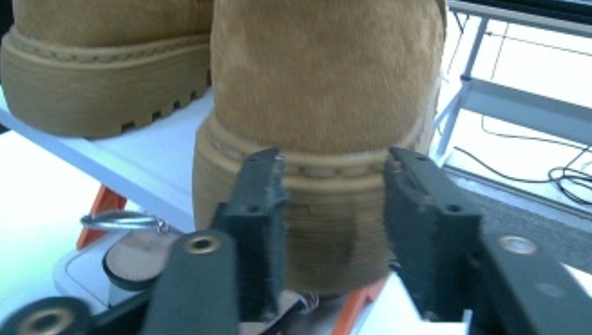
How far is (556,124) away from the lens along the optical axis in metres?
1.49

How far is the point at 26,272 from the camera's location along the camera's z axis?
339 millimetres

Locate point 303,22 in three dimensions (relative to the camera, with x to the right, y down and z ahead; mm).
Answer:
(2, -43, 114)

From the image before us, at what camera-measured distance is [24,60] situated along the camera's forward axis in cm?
18.9

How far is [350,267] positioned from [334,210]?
0.079 ft

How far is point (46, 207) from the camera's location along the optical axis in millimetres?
406

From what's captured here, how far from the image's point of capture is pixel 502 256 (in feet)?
0.21

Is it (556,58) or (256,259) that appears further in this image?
(556,58)

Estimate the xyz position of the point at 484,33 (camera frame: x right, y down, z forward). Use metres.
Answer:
(0.699, -0.498, 1.435)

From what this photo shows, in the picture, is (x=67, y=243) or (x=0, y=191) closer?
(x=67, y=243)

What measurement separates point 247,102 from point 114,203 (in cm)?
28.4

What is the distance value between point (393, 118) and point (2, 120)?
230 mm

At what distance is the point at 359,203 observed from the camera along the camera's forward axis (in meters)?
0.13

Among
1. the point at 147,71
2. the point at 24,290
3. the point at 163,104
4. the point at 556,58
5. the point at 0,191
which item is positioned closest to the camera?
the point at 147,71

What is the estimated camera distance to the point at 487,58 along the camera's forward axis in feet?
5.57

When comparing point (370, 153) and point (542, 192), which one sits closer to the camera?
point (370, 153)

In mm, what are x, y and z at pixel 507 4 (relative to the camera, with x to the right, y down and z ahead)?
(473, -364, 859)

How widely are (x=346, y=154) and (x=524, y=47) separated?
6.078ft

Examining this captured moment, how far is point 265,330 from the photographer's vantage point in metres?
0.25

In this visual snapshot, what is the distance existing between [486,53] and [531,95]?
0.934ft

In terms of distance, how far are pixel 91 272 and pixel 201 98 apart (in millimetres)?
186

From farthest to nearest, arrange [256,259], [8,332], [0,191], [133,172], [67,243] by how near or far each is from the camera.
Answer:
[0,191] > [67,243] > [133,172] > [256,259] > [8,332]

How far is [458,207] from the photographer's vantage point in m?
0.07
